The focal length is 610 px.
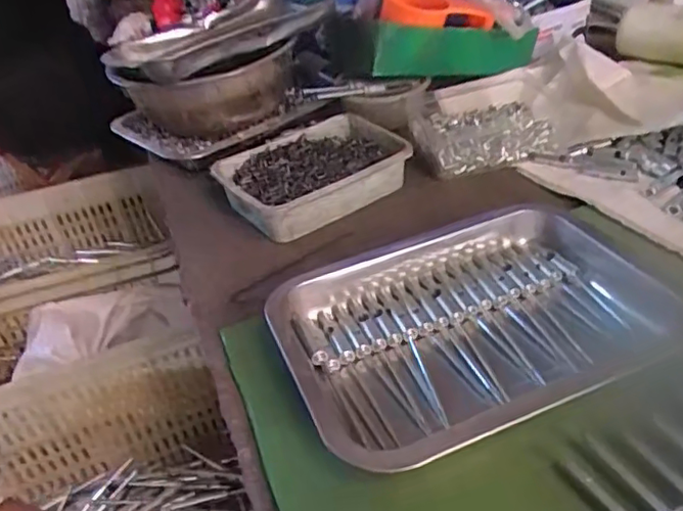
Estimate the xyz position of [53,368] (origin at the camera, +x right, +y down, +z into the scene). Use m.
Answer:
(-0.442, 0.174, 0.941)

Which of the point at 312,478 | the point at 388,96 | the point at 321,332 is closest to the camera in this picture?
the point at 312,478

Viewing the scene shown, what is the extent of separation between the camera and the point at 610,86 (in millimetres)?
678

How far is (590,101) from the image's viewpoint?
26.20 inches

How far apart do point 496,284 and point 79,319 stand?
2.849ft

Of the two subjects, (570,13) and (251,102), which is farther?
(570,13)

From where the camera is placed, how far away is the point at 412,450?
325 millimetres

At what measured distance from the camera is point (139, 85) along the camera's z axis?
682 millimetres

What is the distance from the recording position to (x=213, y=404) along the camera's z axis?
1029 mm

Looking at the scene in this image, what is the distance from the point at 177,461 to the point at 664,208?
840 millimetres

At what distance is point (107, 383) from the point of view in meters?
0.94

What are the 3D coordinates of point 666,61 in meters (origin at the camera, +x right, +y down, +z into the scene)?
(0.404, -0.241, 0.763)

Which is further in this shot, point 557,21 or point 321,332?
point 557,21

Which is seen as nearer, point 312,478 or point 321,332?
point 312,478

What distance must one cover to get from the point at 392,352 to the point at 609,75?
18.32 inches

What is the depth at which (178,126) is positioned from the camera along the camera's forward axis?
0.74 m

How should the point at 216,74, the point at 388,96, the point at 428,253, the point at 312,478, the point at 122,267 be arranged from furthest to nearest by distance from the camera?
the point at 122,267
the point at 388,96
the point at 216,74
the point at 428,253
the point at 312,478

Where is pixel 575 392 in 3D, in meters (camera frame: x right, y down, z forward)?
(0.134, 0.079, 0.351)

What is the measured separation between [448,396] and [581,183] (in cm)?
27.6

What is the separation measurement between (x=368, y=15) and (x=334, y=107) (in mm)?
128

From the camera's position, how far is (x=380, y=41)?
0.69 m

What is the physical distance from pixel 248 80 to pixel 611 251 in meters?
0.41

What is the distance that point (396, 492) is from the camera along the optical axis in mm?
367
